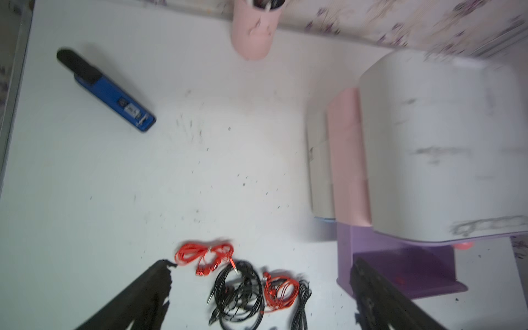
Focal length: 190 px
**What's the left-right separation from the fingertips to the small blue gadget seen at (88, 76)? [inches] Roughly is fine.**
Left: 11 in.

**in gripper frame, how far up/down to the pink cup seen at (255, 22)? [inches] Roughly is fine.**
Up: 6 in.

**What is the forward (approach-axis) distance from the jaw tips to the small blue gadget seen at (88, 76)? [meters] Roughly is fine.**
0.25 m.

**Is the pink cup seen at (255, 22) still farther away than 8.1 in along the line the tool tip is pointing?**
Yes.

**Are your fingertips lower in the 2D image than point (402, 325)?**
No.

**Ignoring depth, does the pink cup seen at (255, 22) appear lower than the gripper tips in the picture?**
No.

